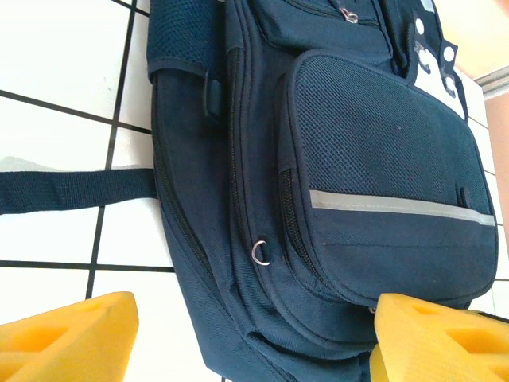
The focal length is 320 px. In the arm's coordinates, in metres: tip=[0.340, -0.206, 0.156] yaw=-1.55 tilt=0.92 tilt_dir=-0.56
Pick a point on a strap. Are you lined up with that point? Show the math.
Strap: pixel (27, 191)
Where the gripper would land, going straight down: (128, 289)
Error right in the image ≈ -0.065 m
Error up in the image ≈ 0.056 m
Image right, in the arm's axes = (cos(yaw), sin(yaw)) = (cos(-1.55), sin(-1.55)) = (0.021, -1.000)
Image up, in the arm's axes = (-sin(yaw), cos(yaw)) = (1.000, 0.021)
Move = error right × image right + error up × image up = -0.065 × (0.021, -1.000) + 0.056 × (1.000, 0.021) = (0.055, 0.066) m
Goal = tip + move = (0.340, -0.206) + (0.055, 0.066) = (0.395, -0.140) m
Distance to move = √(0.055² + 0.066²) = 0.086 m
Lined up (within 0.02 m)? 0.086 ≥ 0.02, so no
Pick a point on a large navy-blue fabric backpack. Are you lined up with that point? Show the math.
Large navy-blue fabric backpack: pixel (319, 187)
Where the gripper would land, going straight down: (128, 289)
Error right in the image ≈ 0.064 m
Error up in the image ≈ 0.056 m
Image right, in the arm's axes = (cos(yaw), sin(yaw)) = (cos(-1.55), sin(-1.55)) = (0.021, -1.000)
Image up, in the arm's axes = (-sin(yaw), cos(yaw)) = (1.000, 0.021)
Move = error right × image right + error up × image up = 0.064 × (0.021, -1.000) + 0.056 × (1.000, 0.021) = (0.057, -0.063) m
Goal = tip + move = (0.340, -0.206) + (0.057, -0.063) = (0.397, -0.269) m
Distance to move = √(0.057² + (-0.063)²) = 0.085 m
Lined up (within 0.02 m)? 0.085 ≥ 0.02, so no
